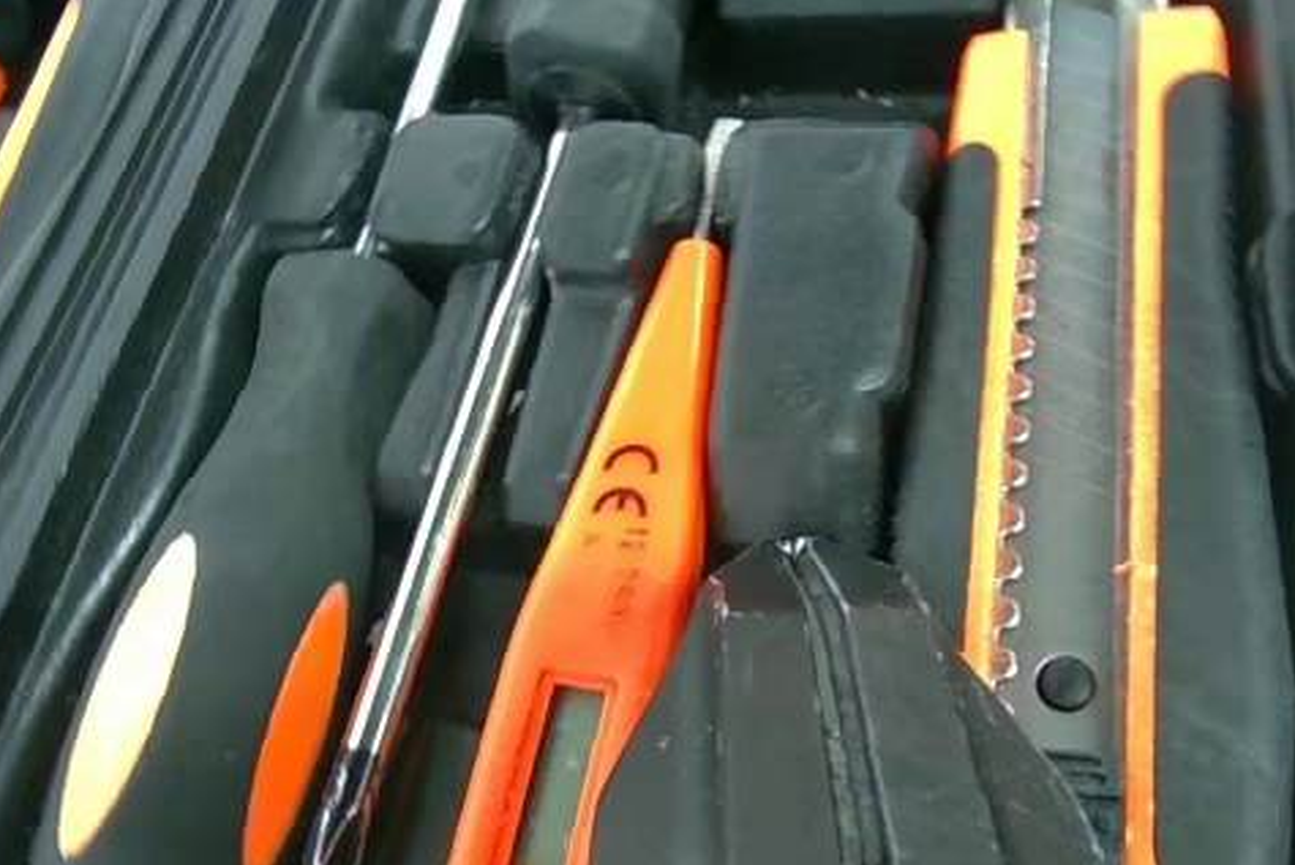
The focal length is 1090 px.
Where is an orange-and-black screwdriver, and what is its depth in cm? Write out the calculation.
Pixel: (1119, 596)
Opposite edges: (897, 544), (1268, 505)
Span in pixels = √((1268 - 897)² + (544 - 505)²) = 373 px
True span ≈ 3.4 cm
Distance from the camera = focal length × true span / span in pixels = 1090 × 3.4 / 373 = 9.9 cm
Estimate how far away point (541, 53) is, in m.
0.130
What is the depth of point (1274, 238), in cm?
10.5
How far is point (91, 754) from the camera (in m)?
0.101
